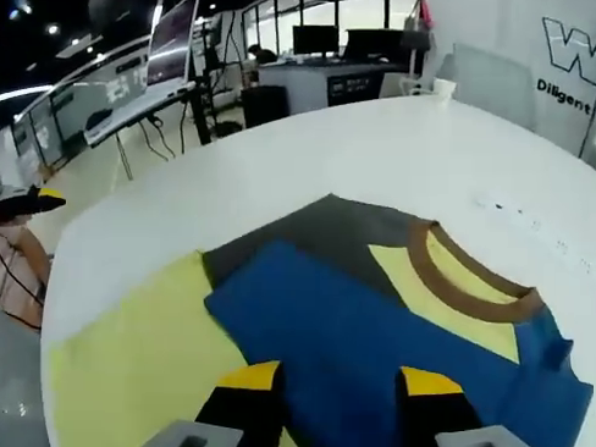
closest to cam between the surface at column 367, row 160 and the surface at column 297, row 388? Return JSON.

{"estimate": "surface at column 297, row 388"}

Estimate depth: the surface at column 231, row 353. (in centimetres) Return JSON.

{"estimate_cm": 16.3}

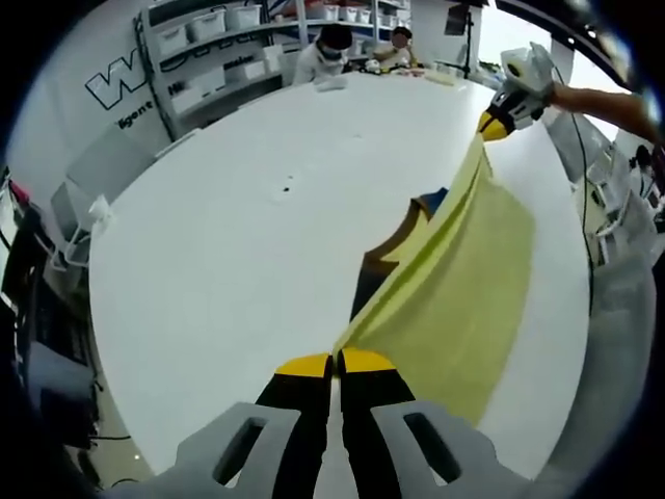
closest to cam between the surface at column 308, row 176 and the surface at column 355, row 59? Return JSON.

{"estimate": "surface at column 308, row 176"}

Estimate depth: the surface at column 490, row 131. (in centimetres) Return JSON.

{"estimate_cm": 22.6}

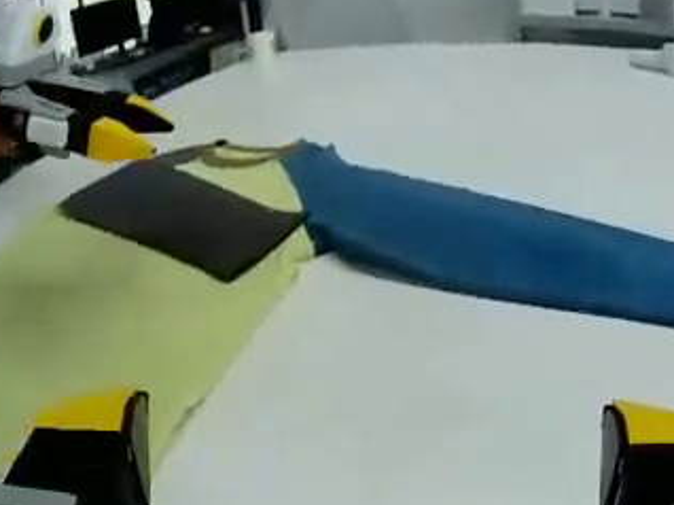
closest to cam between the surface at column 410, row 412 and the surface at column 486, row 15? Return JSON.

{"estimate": "surface at column 410, row 412"}

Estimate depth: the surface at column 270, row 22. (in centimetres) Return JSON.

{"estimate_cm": 260.1}

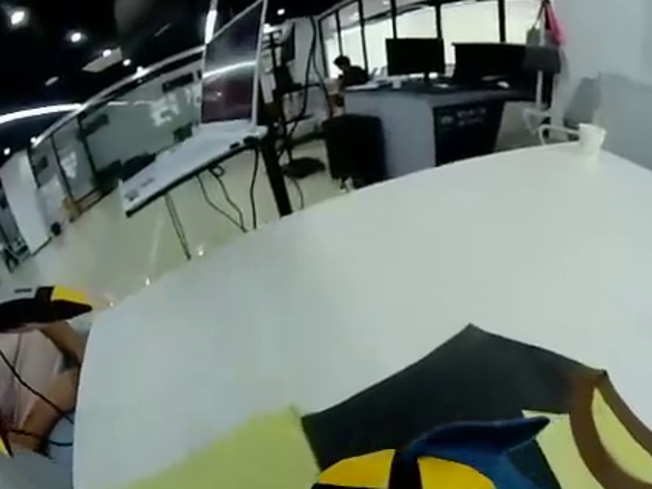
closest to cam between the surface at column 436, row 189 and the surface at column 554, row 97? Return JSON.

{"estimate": "surface at column 436, row 189"}

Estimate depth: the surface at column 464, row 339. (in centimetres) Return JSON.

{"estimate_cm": 22.9}

